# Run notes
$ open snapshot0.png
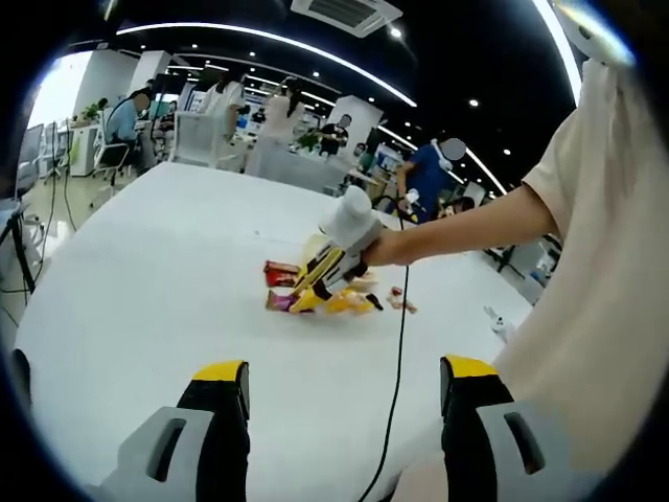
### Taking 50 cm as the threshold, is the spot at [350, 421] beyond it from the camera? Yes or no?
no

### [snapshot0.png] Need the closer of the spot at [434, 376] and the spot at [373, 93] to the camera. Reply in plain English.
Looks like the spot at [434, 376].

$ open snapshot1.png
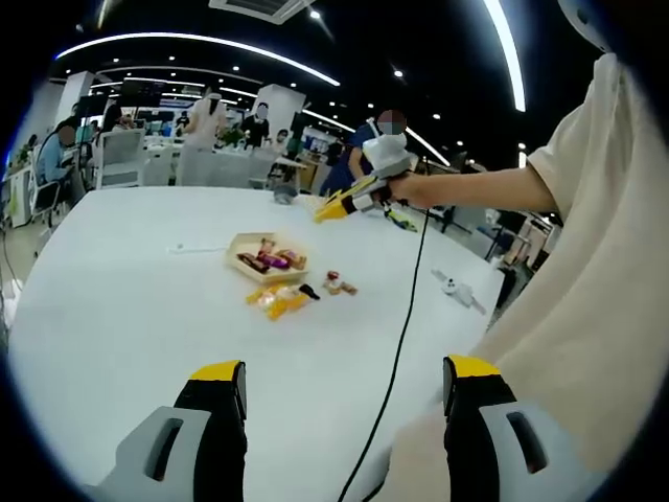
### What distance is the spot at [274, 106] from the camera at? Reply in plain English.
The camera is 443.9 cm from the spot at [274, 106].

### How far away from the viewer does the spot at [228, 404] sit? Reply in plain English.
I'd say 6.3 cm.

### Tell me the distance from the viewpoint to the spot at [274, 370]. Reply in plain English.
That's 27.8 cm.

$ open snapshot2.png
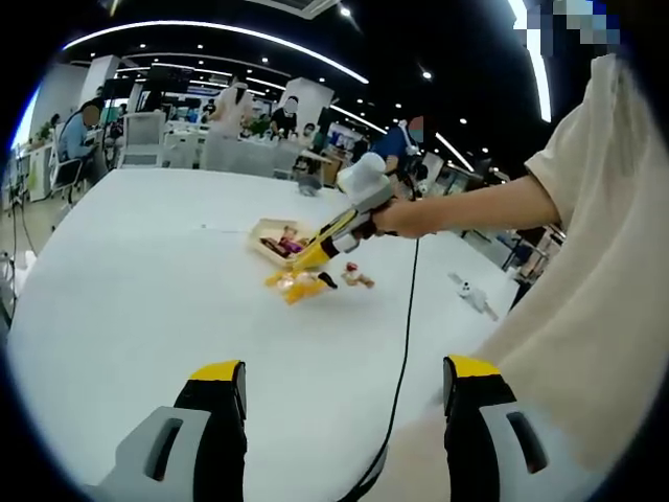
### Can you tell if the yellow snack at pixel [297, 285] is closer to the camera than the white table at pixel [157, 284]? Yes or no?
no

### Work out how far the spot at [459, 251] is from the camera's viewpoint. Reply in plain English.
About 128.9 cm from the camera.

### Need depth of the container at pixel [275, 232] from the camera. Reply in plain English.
Roughly 57.9 cm.

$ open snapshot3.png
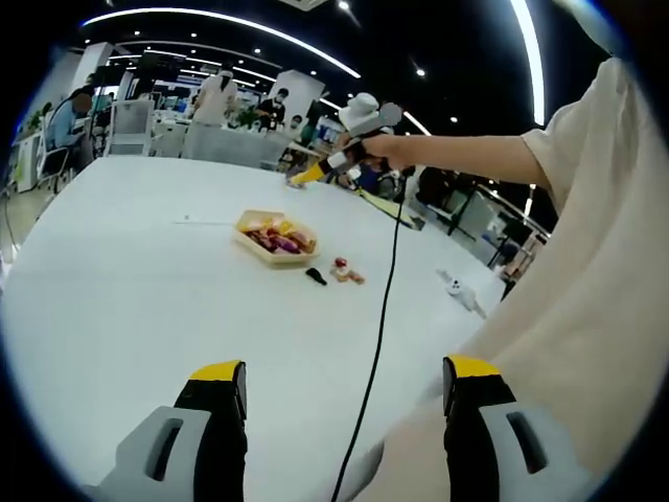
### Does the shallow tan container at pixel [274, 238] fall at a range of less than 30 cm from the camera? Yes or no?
no

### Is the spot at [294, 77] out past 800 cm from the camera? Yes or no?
no

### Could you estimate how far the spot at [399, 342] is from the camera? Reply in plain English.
Its depth is about 39.5 cm.

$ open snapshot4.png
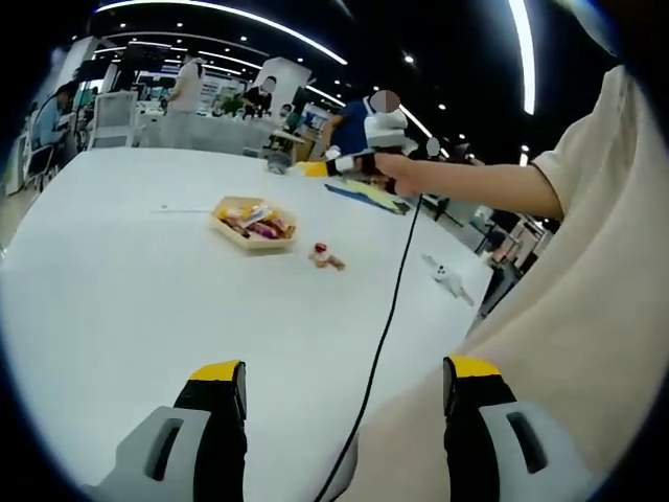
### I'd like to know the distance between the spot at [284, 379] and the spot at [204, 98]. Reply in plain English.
It comes to 671.5 cm.

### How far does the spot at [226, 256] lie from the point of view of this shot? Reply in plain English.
Somewhere near 36.7 cm.

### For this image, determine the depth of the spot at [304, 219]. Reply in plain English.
About 63.9 cm.

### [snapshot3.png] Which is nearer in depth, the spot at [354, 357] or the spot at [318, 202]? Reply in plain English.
Should be the spot at [354, 357].

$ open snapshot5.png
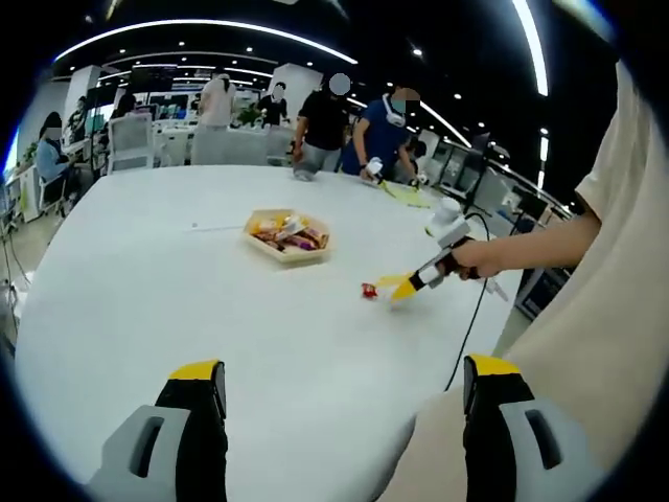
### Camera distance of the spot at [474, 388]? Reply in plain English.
Approximately 7.1 cm.

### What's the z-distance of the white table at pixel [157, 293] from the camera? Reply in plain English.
Close to 26.2 cm.

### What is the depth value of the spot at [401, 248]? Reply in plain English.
The depth is 66.3 cm.

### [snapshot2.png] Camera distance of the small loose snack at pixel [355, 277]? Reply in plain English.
The depth is 53.9 cm.

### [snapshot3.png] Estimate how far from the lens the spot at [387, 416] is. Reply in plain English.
Maybe 24.8 cm.

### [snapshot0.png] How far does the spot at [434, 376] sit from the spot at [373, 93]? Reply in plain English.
Approximately 576.9 cm.

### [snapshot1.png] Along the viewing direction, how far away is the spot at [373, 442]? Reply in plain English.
21.6 cm, roughly.

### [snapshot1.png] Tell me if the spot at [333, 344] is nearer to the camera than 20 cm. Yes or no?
no

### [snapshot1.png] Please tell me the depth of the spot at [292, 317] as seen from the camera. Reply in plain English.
Approximately 39.2 cm.

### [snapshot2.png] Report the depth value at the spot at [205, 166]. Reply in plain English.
About 91.6 cm.

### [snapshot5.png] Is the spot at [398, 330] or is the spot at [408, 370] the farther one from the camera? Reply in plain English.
The spot at [398, 330] is further.

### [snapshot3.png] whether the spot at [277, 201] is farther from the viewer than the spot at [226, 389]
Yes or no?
yes

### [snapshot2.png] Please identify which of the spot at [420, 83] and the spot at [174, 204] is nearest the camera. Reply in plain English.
The spot at [174, 204] is nearer.

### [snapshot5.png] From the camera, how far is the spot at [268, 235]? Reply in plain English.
The depth is 46.2 cm.

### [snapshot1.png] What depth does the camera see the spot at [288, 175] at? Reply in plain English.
Depth: 381.6 cm.

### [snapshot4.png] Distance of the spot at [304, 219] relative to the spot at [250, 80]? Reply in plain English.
About 640.6 cm apart.

